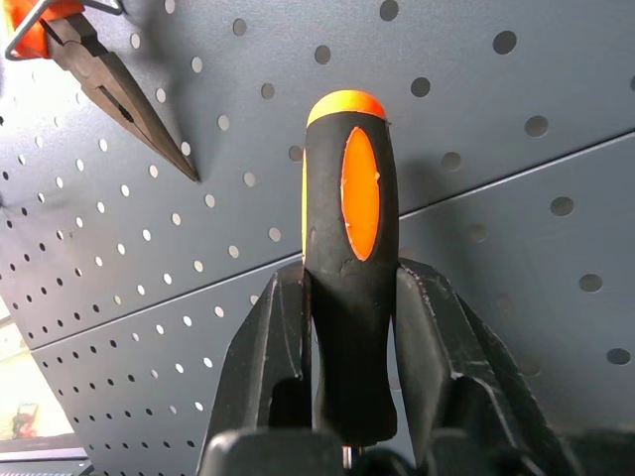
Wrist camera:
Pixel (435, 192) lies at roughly 13 centimetres from the camera.
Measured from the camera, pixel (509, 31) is 11 centimetres away.
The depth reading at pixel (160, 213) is 20 centimetres.
